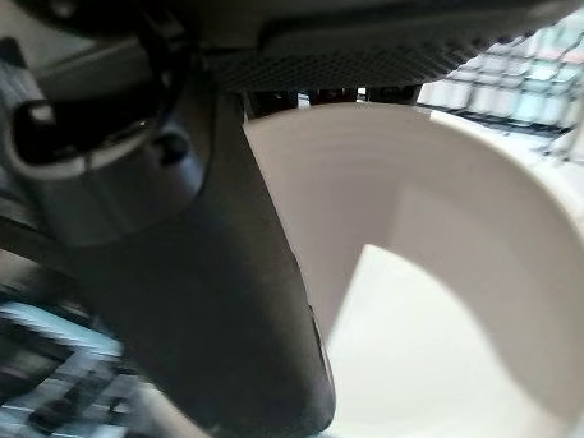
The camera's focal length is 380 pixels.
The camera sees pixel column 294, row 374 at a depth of 8.2 cm.
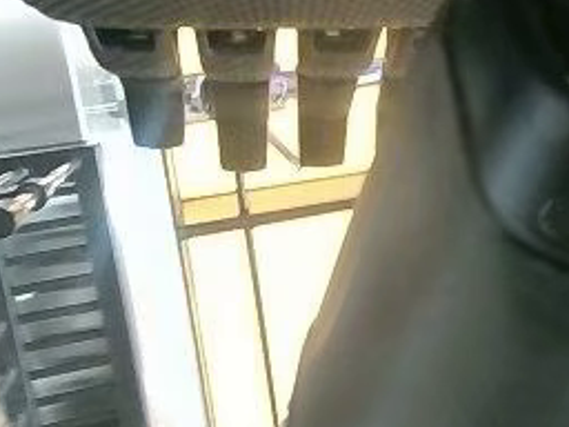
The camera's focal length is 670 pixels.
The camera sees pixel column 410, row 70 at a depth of 5.8 cm.
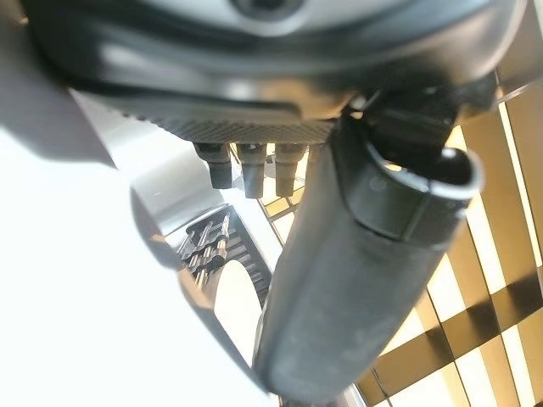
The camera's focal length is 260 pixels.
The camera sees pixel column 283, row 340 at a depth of 7.3 cm.
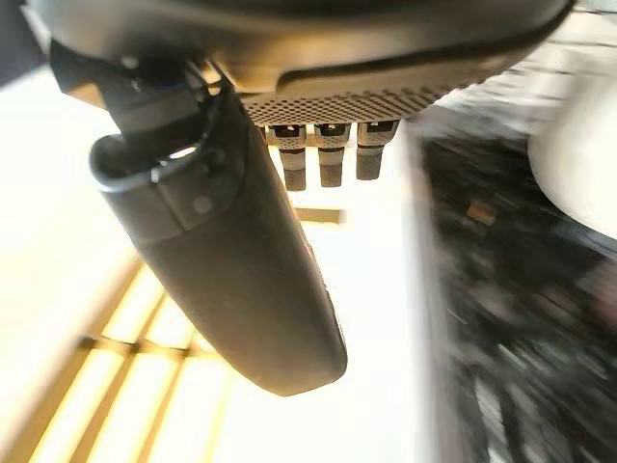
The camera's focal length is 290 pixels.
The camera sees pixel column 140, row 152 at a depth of 5.0 cm.
